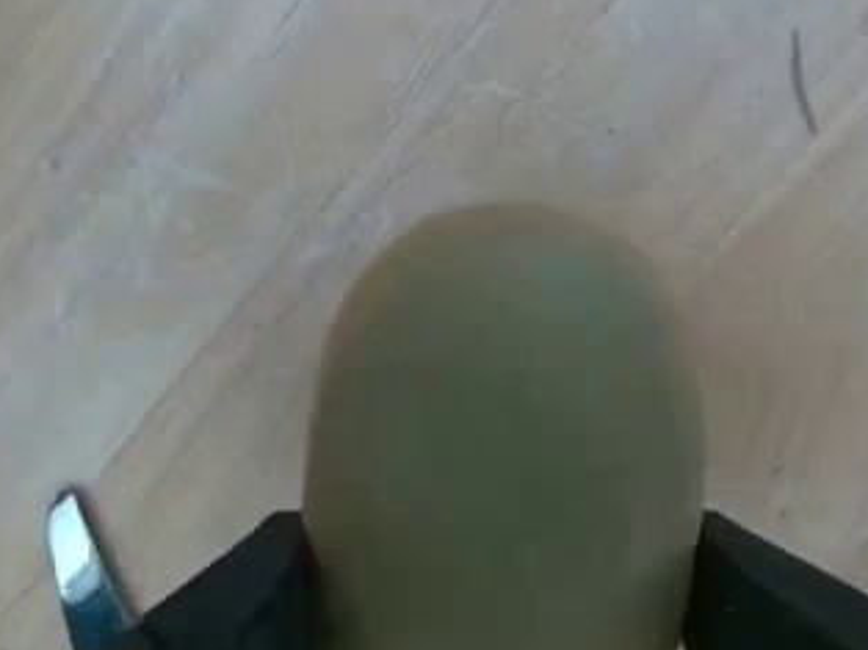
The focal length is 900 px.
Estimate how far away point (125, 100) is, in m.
0.130
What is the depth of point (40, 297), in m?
0.140
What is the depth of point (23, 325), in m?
0.141
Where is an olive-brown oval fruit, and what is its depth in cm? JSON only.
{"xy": [504, 471], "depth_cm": 9.2}
